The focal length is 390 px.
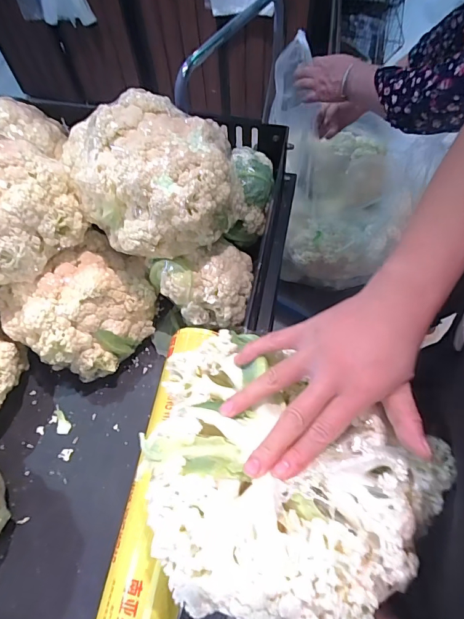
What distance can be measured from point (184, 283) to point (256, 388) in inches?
10.06

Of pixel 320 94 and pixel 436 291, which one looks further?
pixel 320 94

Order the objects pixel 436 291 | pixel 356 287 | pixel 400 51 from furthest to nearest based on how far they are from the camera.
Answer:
1. pixel 400 51
2. pixel 356 287
3. pixel 436 291

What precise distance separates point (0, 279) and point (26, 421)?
230mm

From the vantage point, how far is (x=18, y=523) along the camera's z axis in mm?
507

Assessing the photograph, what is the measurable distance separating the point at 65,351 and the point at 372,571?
1.360 ft

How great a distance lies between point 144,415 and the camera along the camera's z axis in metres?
0.567

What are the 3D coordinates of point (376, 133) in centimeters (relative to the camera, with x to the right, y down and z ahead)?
(42.0, -51.2, 112.8)

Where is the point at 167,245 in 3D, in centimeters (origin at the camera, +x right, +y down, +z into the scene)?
(-8.1, -7.9, 48.3)

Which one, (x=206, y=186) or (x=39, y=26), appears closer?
(x=206, y=186)

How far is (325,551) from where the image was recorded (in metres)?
0.245

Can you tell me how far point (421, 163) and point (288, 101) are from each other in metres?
0.417

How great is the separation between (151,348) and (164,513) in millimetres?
347

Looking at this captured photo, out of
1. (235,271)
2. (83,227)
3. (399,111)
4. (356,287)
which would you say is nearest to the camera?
(83,227)

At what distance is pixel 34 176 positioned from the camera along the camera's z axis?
0.460m

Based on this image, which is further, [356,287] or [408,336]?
[356,287]

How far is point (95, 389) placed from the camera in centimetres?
58.8

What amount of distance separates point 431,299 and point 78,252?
0.444 m

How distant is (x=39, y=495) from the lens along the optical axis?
52.3 centimetres

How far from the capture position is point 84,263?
523 millimetres

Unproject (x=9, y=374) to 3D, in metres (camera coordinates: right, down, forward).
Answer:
(-0.300, 0.088, 0.523)

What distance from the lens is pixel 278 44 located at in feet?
4.097

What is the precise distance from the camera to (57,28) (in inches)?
72.74
